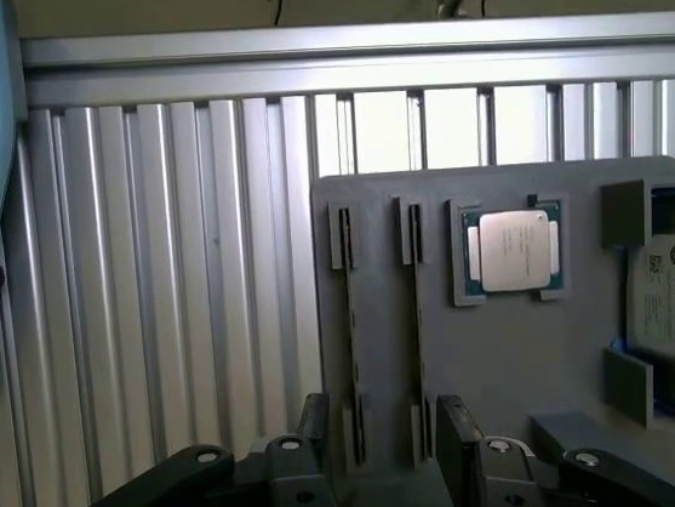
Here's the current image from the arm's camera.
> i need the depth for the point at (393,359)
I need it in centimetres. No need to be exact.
It's roughly 27 centimetres from the lens.
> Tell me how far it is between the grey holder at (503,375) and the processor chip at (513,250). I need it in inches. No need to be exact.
3 inches or so.
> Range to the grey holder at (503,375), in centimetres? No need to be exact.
The grey holder at (503,375) sits about 27 centimetres away.
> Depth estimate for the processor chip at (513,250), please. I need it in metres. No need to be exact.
About 0.25 metres from the camera.
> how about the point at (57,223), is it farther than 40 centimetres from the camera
no
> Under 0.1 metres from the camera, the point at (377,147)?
no
